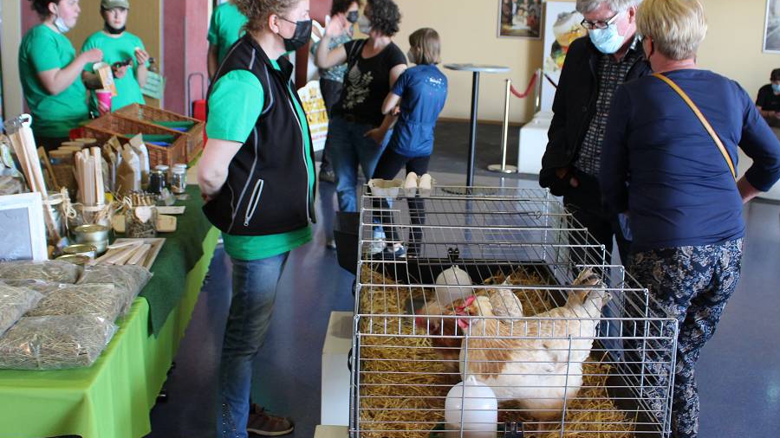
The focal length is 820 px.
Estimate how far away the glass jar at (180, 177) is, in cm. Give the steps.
Edge pixels: (179, 163), (176, 194)
Physical size ≈ 12.8 cm
Size in the image = sqrt((179 - 176)^2 + (194 - 163)^2) = 31 px
Distance = focal length * physical size / size in the image = 820 * 12.8 / 31 = 338.6 cm
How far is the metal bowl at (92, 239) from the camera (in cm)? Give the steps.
Edge pixels: (73, 238), (109, 238)
Physical size ≈ 11.4 cm
Size in the image = 109 - 73 = 36 px
Distance = focal length * physical size / size in the image = 820 * 11.4 / 36 = 259.7 cm
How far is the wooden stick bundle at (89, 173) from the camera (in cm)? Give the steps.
Edge pixels: (88, 147), (92, 207)
Physical size ≈ 20.7 cm
Size in the image = sqrt((92 - 88)^2 + (207 - 147)^2) = 60 px
Distance = focal length * physical size / size in the image = 820 * 20.7 / 60 = 282.9 cm
